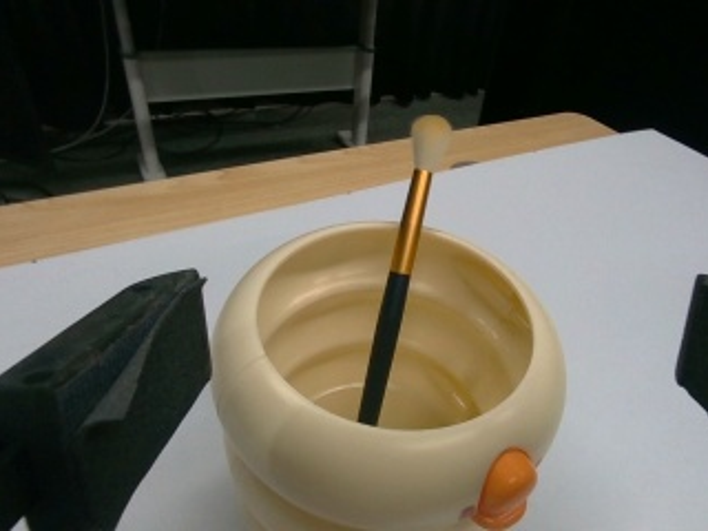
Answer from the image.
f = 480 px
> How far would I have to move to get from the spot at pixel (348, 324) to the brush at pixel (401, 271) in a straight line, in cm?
4.5 centimeters
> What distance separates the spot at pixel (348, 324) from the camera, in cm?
19.4 centimeters
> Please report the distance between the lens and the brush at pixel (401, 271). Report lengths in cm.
15.8 centimeters
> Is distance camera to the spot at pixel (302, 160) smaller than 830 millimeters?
yep
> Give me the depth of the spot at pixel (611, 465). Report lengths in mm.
209 millimeters
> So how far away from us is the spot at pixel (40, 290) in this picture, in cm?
26.8 centimeters
